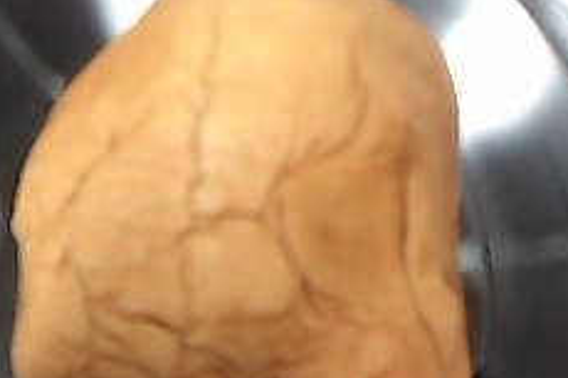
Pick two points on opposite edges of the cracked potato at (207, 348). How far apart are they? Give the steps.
True size ~ 4.5 cm
Endpoints: (12, 358), (466, 337)
Size in pixels = sqrt((466 - 12)**2 + (358 - 337)**2) = 454 px
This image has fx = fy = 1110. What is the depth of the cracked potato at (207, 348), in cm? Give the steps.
Depth = focal length * true size / size in pixels = 1110 * 4.5 / 454 = 11.0 cm
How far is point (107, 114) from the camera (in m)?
0.115
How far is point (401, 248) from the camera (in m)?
0.109
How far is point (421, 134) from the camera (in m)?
0.114
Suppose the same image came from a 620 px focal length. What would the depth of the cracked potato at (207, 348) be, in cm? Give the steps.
Depth = focal length * true size / size in pixels = 620 * 4.5 / 454 = 6.1 cm
